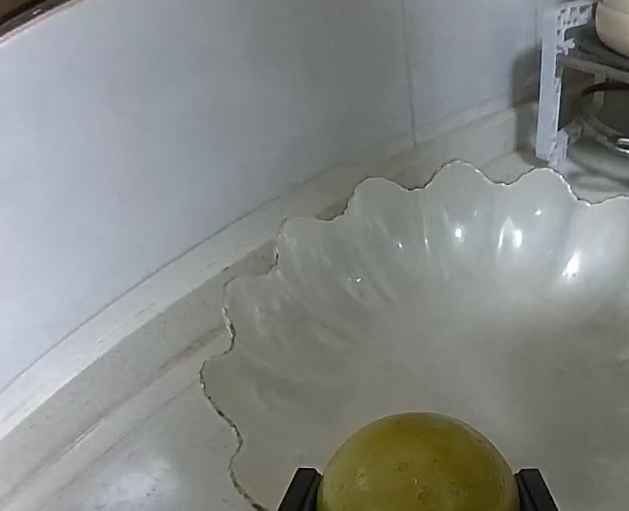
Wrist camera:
### Can you tell how far pixel (x=143, y=334) is from the camera, in cm? Roughly is fine.
32 centimetres

### Depth of pixel (x=300, y=161) from the viewer, in cm? Roughly is fine.
36 centimetres

### How much distance lies between pixel (x=467, y=142) and pixel (x=520, y=52), point to point, in cm? Roughly is fine.
13 centimetres

